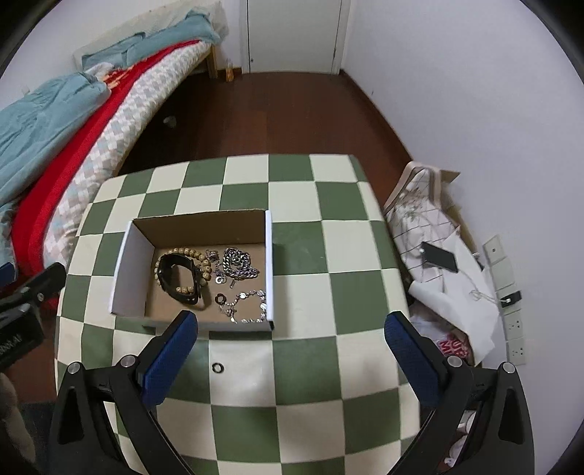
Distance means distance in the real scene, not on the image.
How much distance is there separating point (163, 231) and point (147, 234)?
2.9 cm

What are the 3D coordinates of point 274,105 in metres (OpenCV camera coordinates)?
(-0.108, -0.966, 1.307)

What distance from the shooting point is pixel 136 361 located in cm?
6.5

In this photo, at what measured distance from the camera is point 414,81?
0.783 metres

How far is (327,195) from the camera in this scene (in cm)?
35.4

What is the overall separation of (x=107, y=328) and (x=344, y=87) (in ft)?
7.121

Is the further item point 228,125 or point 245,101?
point 245,101

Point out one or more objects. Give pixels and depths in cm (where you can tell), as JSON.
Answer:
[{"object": "thin silver bracelet", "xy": [251, 303]}, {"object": "green-and-white checkered table", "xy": [299, 365], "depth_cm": 23.7}, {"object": "open cardboard box", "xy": [124, 270], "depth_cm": 21.4}, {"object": "phone", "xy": [438, 256], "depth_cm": 58.7}, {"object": "wooden bead bracelet", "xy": [182, 251]}, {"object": "heavy silver chain", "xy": [237, 262]}]

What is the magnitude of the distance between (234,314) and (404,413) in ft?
0.851

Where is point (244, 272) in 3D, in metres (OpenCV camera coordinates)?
(-0.058, 0.031, 0.282)

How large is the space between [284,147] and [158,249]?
0.957 m

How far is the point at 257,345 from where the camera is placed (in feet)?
0.807

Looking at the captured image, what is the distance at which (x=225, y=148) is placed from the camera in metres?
1.067

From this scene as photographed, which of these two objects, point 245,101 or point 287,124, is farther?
point 245,101

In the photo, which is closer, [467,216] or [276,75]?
[467,216]

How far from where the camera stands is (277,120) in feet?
3.987

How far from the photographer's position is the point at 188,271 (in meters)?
0.282

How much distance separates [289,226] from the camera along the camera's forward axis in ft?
1.059
